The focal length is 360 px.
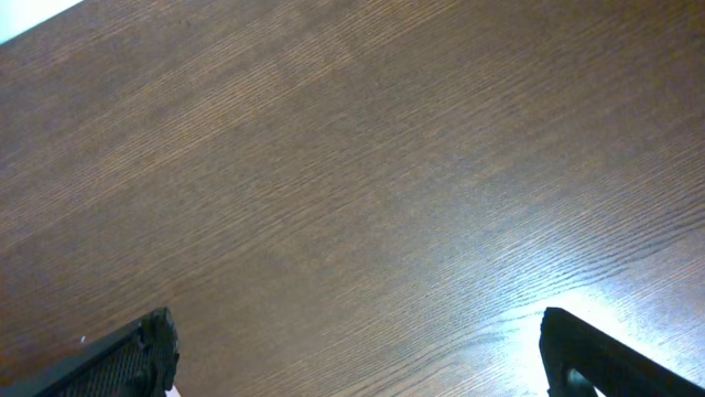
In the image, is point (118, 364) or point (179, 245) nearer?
point (118, 364)

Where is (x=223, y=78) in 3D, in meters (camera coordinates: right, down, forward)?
(-0.105, -0.099, 0.297)

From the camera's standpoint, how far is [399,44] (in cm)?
29.9

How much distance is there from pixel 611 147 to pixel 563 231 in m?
0.084

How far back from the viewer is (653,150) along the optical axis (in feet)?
1.010

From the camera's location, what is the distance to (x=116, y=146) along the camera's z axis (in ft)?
0.975

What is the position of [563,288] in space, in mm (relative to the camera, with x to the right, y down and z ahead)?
(188, 80, 311)

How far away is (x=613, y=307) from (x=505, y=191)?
143mm

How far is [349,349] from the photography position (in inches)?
12.16

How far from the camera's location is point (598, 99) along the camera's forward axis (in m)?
0.305

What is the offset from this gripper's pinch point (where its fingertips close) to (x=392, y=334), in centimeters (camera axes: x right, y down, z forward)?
(3.8, 8.4, 21.4)

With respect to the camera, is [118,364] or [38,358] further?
[38,358]

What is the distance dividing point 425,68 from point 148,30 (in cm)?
23.4

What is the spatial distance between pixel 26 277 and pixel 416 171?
0.342 meters

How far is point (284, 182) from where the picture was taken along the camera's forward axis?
0.302 meters

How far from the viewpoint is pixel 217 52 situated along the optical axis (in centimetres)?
29.6

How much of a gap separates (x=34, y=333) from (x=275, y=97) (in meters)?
0.287

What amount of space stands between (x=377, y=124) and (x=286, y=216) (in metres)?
0.109

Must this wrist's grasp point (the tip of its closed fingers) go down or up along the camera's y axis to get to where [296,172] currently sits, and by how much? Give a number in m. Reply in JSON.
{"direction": "up", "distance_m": 0.055}

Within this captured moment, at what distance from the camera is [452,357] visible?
0.311 meters

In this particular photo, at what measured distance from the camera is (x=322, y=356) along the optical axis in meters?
0.309

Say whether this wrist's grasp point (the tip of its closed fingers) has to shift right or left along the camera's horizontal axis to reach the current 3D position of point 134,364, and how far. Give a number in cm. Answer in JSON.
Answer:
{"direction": "left", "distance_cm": 4.6}

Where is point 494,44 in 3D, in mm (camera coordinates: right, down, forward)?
(123, -129, 301)

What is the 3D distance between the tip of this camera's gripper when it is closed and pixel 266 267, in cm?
22.2

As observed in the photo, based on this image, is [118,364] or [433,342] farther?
[433,342]
